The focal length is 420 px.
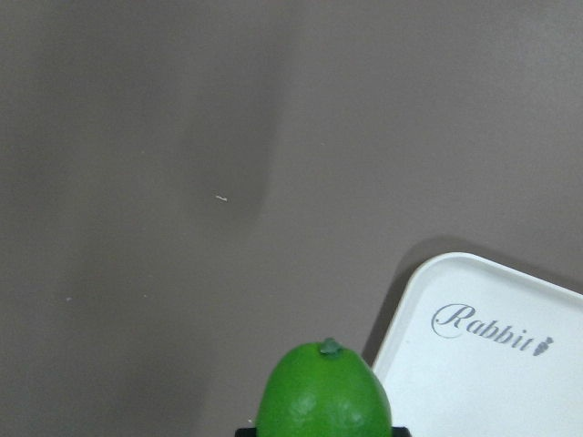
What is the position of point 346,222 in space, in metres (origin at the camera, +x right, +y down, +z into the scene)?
(0.038, 0.001, 0.294)

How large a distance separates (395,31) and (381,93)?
0.133 ft

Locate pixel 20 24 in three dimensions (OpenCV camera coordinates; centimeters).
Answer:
(-17.9, -13.0, 27.7)

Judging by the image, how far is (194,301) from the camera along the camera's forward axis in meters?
0.301

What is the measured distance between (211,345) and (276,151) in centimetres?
14.6

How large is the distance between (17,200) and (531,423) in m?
0.402

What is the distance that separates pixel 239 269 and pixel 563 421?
10.41 inches

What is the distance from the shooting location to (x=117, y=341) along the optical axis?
0.305m

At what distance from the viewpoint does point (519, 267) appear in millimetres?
299

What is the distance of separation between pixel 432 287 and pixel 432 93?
0.133 meters

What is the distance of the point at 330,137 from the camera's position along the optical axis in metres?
0.287

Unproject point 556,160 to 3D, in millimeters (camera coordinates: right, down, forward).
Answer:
(181, -41, 290)

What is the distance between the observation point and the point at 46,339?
0.304 metres

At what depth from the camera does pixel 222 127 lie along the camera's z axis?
286mm

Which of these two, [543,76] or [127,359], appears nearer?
[543,76]

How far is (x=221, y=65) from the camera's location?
28.1 centimetres

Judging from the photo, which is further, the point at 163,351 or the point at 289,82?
the point at 163,351

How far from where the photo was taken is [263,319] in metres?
0.303

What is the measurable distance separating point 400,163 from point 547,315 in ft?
0.501

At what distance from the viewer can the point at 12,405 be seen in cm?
31.0

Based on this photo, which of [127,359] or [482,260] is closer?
[482,260]
